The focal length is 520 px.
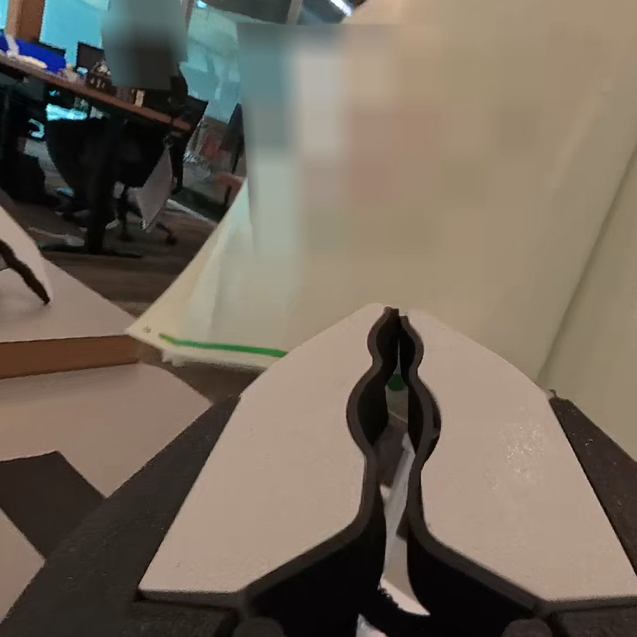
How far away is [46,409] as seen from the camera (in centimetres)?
40.9

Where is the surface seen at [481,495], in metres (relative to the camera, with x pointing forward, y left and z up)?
(0.071, -0.024, -0.026)

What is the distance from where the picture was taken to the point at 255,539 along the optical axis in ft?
0.228

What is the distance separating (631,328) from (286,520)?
0.128 metres

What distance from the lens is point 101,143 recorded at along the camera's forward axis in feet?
10.747

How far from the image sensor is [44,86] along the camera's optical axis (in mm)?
2790

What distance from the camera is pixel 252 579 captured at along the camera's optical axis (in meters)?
0.064

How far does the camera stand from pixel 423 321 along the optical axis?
117mm

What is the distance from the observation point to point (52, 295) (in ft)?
1.775

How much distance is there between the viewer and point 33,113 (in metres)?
3.939

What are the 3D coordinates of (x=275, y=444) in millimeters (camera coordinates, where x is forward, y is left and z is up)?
(86, 6, -21)

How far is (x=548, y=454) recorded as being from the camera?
77 millimetres

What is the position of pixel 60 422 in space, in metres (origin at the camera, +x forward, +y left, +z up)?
(0.399, 0.177, -0.078)
